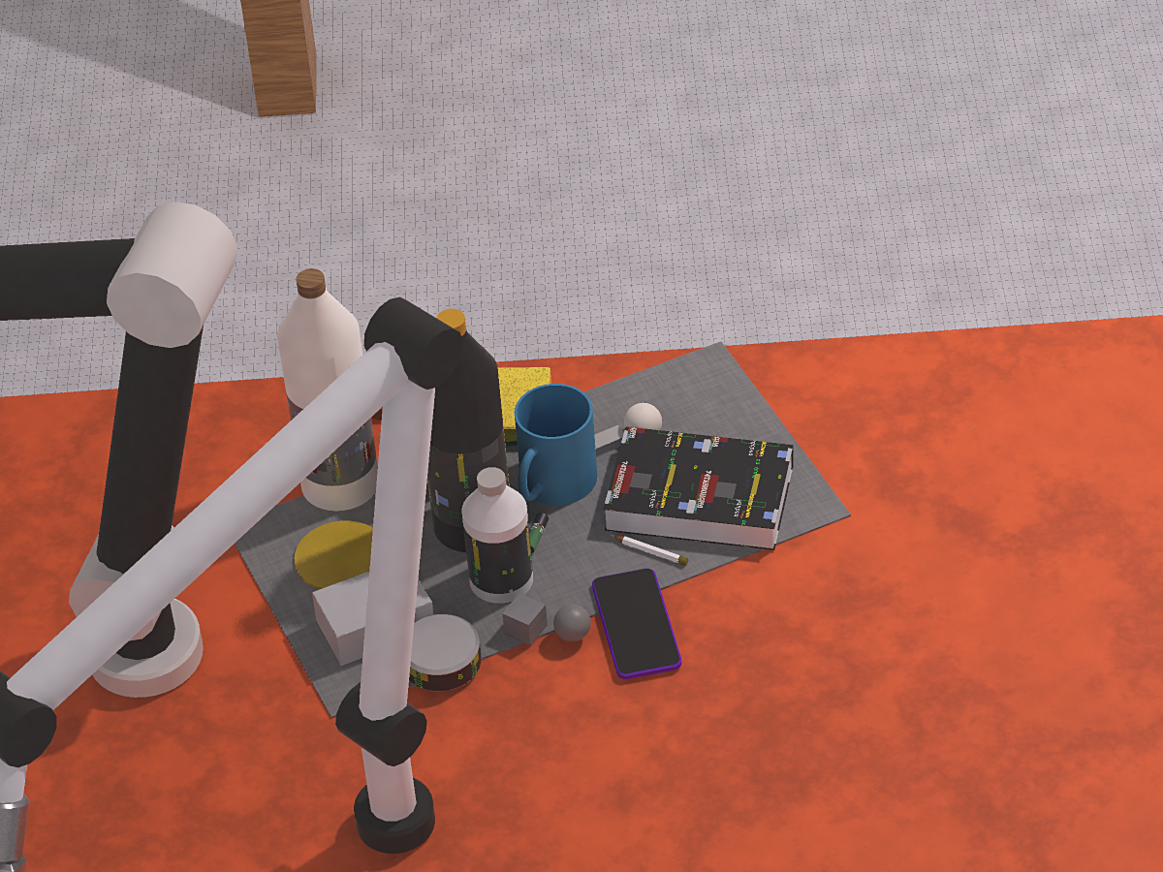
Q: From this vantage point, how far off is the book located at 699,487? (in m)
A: 3.7
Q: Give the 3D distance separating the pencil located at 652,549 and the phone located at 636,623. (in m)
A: 0.1
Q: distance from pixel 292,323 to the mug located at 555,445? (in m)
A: 0.3
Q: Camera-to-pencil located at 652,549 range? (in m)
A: 3.6
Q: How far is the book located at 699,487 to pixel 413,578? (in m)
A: 0.6
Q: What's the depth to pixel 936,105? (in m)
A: 5.4
